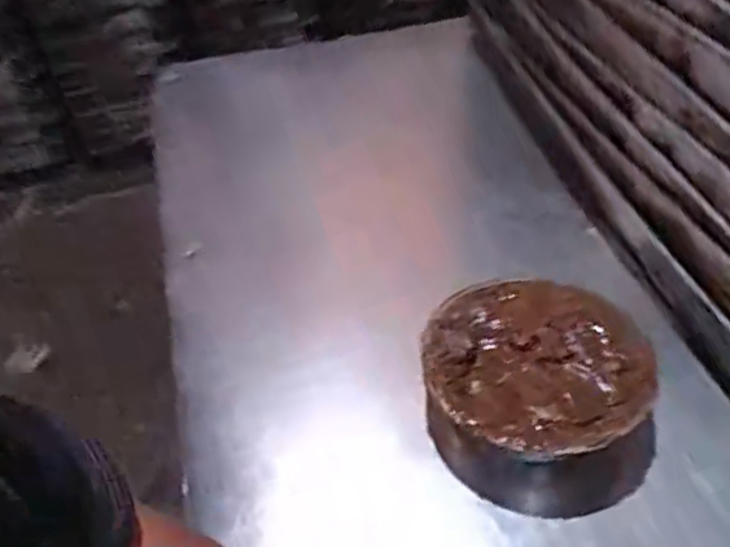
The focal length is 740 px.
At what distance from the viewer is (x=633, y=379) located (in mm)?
561

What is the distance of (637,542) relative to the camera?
0.538 m

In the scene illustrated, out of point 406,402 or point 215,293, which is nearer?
point 406,402

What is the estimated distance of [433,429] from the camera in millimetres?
604

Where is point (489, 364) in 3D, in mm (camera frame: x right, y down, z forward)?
(99, 73, 584)

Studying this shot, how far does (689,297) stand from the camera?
61.8 cm

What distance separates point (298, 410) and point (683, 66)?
0.424 m

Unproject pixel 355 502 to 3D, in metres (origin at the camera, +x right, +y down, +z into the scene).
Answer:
(-0.007, 0.178, 0.574)

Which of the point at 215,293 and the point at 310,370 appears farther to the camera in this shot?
the point at 215,293

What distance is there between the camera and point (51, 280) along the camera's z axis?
545mm

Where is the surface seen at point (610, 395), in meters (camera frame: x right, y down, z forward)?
(0.184, 0.092, 0.552)

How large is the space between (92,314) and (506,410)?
0.324 m

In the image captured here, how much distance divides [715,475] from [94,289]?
487 millimetres

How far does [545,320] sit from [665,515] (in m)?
0.170

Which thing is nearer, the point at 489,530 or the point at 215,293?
the point at 489,530

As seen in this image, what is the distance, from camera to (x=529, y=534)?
0.554 metres

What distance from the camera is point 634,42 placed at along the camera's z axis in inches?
28.15

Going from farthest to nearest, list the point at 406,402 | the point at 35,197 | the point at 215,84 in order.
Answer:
the point at 215,84 → the point at 406,402 → the point at 35,197

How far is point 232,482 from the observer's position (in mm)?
591

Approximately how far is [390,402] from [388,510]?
0.089 metres

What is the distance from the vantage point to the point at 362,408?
616 millimetres

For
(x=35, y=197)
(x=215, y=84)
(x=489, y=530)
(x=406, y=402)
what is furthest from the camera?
(x=215, y=84)

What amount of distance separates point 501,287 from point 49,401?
384 mm
